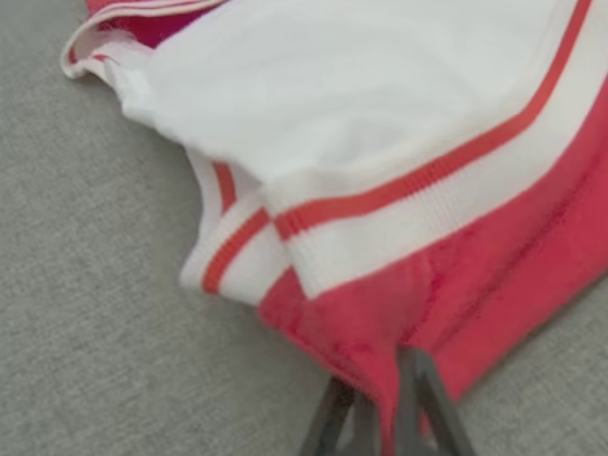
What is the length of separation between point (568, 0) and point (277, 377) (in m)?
0.118

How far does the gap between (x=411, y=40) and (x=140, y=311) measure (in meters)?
0.089

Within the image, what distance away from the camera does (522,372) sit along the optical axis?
0.394 feet

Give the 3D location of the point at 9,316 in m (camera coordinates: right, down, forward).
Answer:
(-0.066, 0.020, 0.152)

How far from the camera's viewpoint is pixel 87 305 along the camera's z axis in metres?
0.150

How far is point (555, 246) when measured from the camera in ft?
0.430

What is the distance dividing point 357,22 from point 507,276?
7.7cm

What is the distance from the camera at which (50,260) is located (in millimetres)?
163

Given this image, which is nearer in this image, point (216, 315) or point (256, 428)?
point (256, 428)

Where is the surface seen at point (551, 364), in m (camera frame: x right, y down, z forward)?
(0.050, 0.027, 0.120)

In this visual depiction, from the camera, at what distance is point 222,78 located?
6.26 inches

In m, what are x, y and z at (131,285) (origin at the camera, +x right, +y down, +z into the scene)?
(-0.039, 0.014, 0.153)

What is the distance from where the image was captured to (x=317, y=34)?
164 mm

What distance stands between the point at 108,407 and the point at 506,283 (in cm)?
8.4

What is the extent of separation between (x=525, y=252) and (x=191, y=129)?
76mm

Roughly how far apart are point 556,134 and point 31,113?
0.160m

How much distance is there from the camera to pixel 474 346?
0.384 ft

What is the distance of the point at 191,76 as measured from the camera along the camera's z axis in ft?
0.541

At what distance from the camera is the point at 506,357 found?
0.403ft
